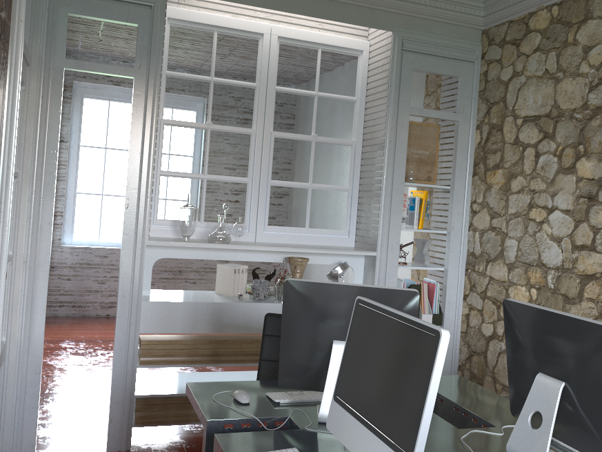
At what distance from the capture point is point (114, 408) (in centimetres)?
352

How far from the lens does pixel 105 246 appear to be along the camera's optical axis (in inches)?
282

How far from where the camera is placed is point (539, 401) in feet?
6.33

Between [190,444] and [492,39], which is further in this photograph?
[492,39]

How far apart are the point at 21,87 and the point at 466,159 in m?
2.83

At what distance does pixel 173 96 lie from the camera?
12.7ft

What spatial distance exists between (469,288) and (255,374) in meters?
1.57

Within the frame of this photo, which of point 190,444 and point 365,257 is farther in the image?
point 365,257

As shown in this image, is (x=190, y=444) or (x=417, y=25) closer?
(x=190, y=444)

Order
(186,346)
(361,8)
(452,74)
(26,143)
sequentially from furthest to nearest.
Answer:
(452,74), (361,8), (186,346), (26,143)

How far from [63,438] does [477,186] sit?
3070 millimetres

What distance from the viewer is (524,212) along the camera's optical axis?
3747 mm

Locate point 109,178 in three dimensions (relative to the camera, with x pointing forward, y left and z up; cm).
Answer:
(716, 225, 56)

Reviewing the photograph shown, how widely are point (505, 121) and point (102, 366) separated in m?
3.71

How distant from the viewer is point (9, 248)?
9.92 feet

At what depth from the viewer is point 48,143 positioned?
10.8 feet

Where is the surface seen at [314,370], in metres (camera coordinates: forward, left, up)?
(2.25, -0.05, -0.53)

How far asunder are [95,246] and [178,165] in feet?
11.9

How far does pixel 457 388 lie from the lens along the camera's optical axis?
8.93ft

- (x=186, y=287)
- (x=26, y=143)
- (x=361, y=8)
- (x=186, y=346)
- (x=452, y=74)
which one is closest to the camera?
(x=26, y=143)

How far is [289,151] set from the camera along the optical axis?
4163 millimetres

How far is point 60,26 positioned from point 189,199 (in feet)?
3.99

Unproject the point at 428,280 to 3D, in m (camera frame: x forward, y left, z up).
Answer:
(4.39, -0.91, -0.39)
